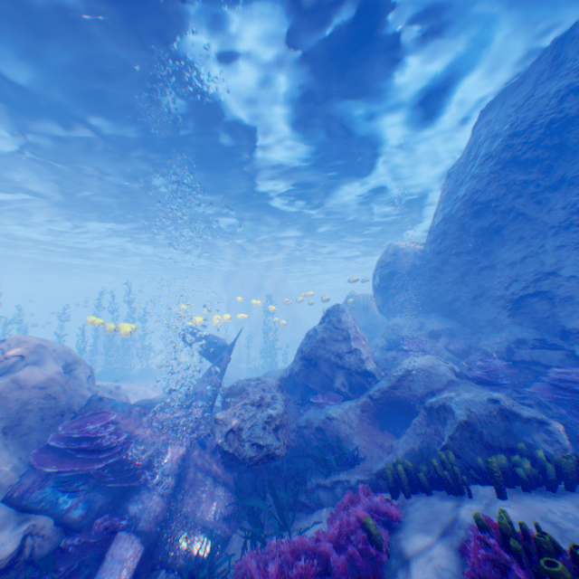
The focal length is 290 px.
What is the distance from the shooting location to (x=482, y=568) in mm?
3176

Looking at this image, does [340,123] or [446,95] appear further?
[340,123]

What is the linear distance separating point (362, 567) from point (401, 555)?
2.03ft

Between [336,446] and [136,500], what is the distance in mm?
4703

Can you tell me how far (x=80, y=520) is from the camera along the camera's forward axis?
18.4ft

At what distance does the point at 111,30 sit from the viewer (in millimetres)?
8242

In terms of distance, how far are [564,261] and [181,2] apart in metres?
13.0

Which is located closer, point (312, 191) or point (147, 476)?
point (147, 476)

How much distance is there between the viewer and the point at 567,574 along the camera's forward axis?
108 inches

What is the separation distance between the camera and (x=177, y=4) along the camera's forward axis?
7.61m

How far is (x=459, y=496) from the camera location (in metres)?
4.95

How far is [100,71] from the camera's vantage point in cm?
955

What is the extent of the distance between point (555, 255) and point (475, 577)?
937cm

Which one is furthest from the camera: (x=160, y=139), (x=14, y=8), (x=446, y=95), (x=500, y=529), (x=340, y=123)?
(x=160, y=139)

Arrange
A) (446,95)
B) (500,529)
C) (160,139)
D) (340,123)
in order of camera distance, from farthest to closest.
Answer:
(160,139) > (340,123) > (446,95) > (500,529)

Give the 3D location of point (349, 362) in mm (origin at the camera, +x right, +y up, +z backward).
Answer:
(2112, -2557, -10164)

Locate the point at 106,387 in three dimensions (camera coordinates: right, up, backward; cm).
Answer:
(-608, -326, -960)

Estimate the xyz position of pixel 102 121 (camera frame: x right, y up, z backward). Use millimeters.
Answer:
(-7688, 6906, -11914)

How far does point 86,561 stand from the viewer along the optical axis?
5.18 metres

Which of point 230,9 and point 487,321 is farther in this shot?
point 487,321

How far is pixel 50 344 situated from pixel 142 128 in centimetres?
926

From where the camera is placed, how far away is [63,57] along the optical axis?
9055mm

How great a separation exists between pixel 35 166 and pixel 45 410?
14268mm
